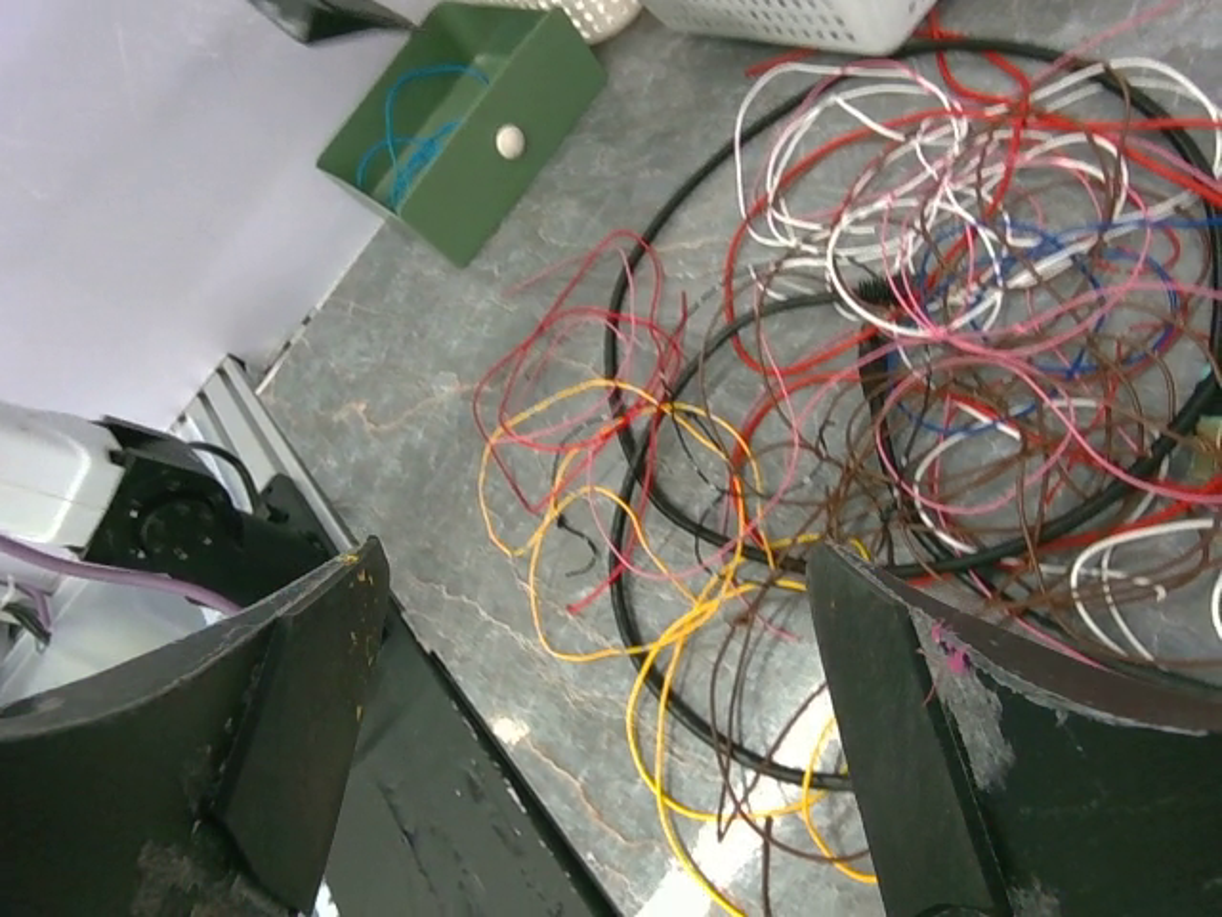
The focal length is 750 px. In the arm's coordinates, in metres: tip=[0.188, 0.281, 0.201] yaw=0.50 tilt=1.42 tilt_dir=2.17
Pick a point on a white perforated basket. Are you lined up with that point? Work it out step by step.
White perforated basket: at (854, 29)
Spot straight below the gripper: (855, 718)
Offset right in the picture ≈ 0.070 m
Offset up in the picture ≈ 0.333 m
Picture right, in the arm's axes = (cos(yaw), sin(yaw)) = (cos(0.50), sin(0.50)) = (0.878, 0.479)
Picture up, in the arm's axes = (-sin(yaw), cos(yaw)) = (-0.479, 0.878)
Move = offset right * picture right + offset up * picture up = 0.070 * (0.878, 0.479) + 0.333 * (-0.479, 0.878) = (-0.098, 0.326) m
Goal = tip + move = (0.188, 0.281) + (-0.098, 0.326) = (0.090, 0.607) m
Distance to move = sqrt((-0.098)^2 + 0.326^2) = 0.340 m
Lined up (within 0.02 m)? 0.340 >= 0.02, so no
